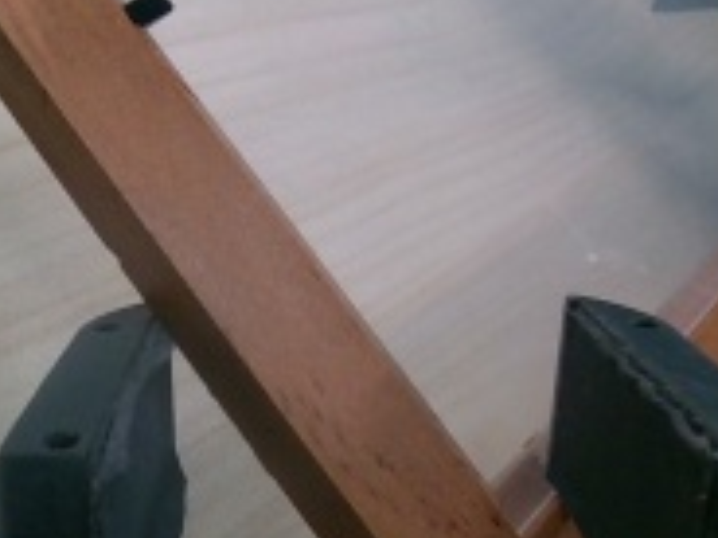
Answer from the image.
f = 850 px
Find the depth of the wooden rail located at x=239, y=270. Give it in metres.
0.093 m
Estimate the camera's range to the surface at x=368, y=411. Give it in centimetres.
9.2 cm
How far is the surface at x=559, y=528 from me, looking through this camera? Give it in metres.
0.095 m
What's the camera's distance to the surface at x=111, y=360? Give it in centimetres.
8.2 cm
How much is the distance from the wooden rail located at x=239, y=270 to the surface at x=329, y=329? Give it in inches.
0.5 in
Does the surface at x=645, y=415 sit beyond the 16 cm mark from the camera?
no
